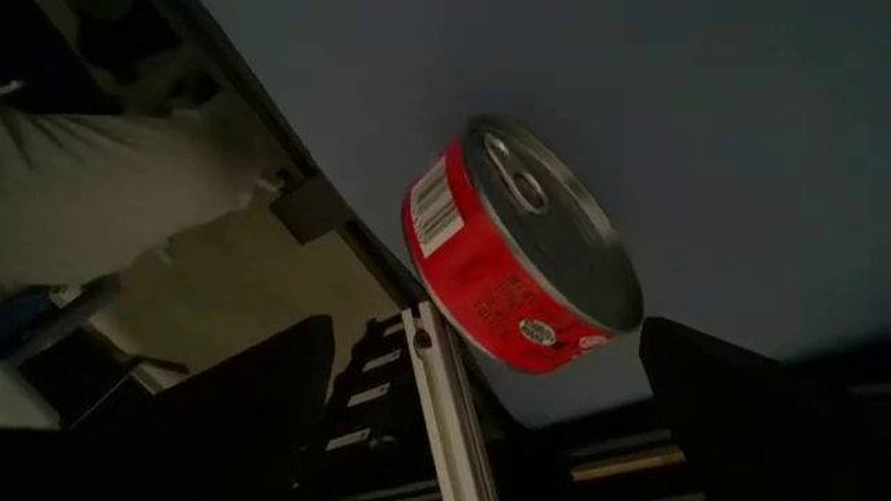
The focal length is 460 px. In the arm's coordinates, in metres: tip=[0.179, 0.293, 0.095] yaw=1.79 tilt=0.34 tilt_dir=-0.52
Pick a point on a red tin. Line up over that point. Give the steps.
Red tin: at (518, 253)
Where the gripper would land: (501, 294)
Offset right in the image ≈ 0.004 m
Offset up in the image ≈ 0.011 m
Image right, in the arm's axes = (cos(yaw), sin(yaw)) = (cos(1.79), sin(1.79)) = (-0.217, 0.976)
Image up, in the arm's axes = (-sin(yaw), cos(yaw)) = (-0.976, -0.217)
Move = offset right · image right + offset up · image up = 0.004 · (-0.217, 0.976) + 0.011 · (-0.976, -0.217) = (-0.012, 0.002) m
Target = tip + move = (0.179, 0.293) + (-0.012, 0.002) = (0.167, 0.295) m
Distance to move = √((-0.012)² + 0.002²) = 0.012 m
Lined up before moving (within 0.02 m)? 0.012 < 0.02, so yes
